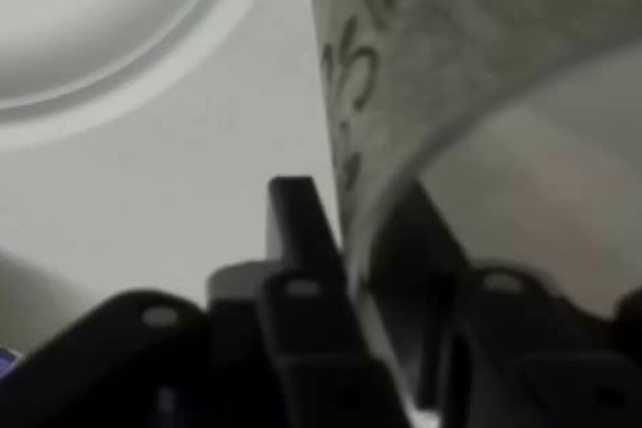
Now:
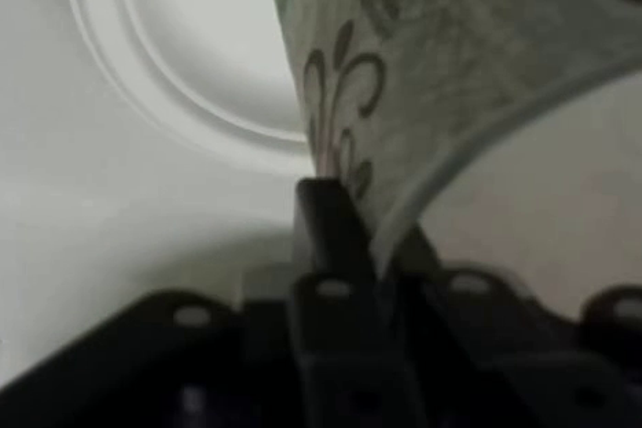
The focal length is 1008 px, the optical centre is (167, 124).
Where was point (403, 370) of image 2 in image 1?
on the gripper
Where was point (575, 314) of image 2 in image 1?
moved
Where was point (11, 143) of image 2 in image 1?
out of view
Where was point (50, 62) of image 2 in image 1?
out of view
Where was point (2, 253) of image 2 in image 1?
out of view
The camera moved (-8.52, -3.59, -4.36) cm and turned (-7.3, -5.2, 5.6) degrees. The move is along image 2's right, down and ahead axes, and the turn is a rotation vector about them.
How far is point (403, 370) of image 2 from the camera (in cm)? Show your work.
Match in image 1: it moves with the camera, so can't triangulate
Depth by eye ≈ 10.2 cm
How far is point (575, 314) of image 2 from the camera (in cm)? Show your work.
Match in image 1: it moved, so can't triangulate
Depth by eye ≈ 18.5 cm
